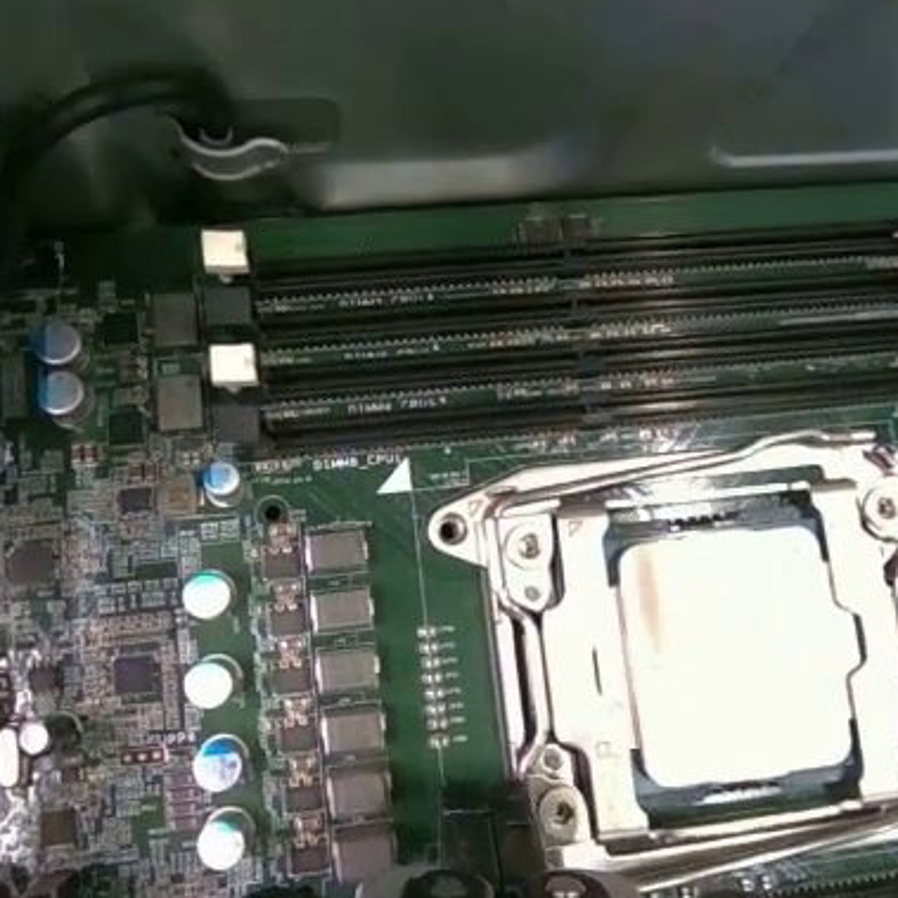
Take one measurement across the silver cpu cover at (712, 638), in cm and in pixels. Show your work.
Real size: about 7.5 cm
Edges: (678, 452), (754, 863)
Apparent size = sqrt((754 - 678)^2 + (863 - 452)^2) = 418 px
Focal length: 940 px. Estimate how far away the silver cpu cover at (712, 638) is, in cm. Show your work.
Distance from the camera = focal length * real size / apparent size = 940 * 7.5 / 418 = 16.9 cm
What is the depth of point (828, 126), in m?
0.174
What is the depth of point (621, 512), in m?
0.173
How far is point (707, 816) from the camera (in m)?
0.166
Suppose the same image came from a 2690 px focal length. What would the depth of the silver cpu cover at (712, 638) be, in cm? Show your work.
Distance from the camera = focal length * real size / apparent size = 2690 * 7.5 / 418 = 48.3 cm
